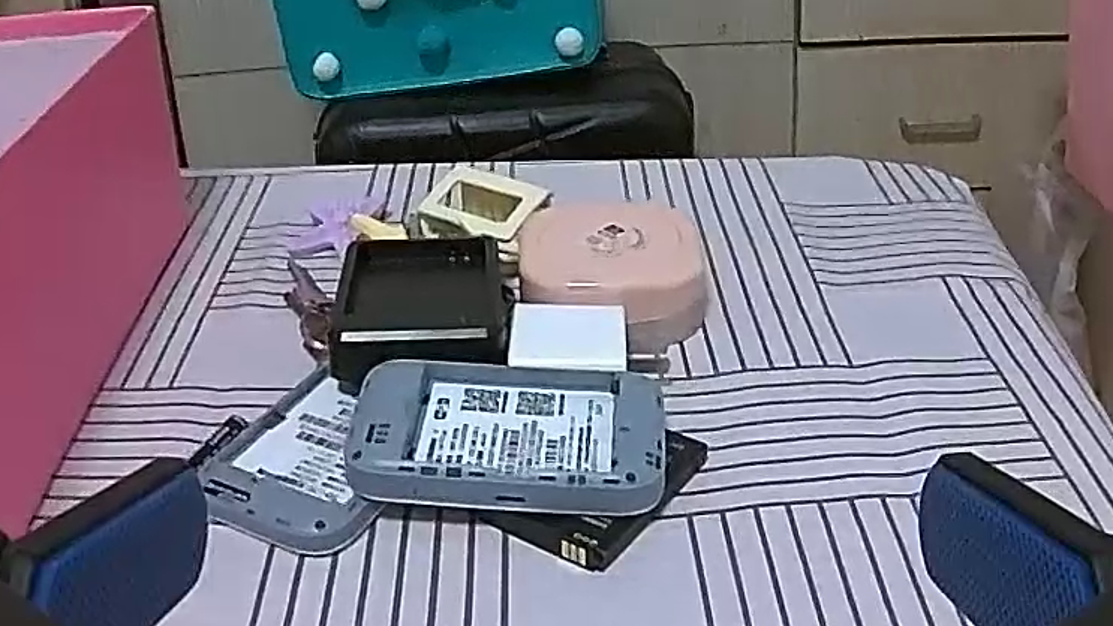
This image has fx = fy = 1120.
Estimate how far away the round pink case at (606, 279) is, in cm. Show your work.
Physical size ≈ 7.1 cm
Edges: (520, 279), (706, 279)
Size in the image = 706 - 520 = 186 px
Depth = focal length * physical size / size in the image = 1120 * 7.1 / 186 = 42.8 cm
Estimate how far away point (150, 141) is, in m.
0.477
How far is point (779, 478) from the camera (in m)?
0.353
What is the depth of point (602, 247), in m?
0.444
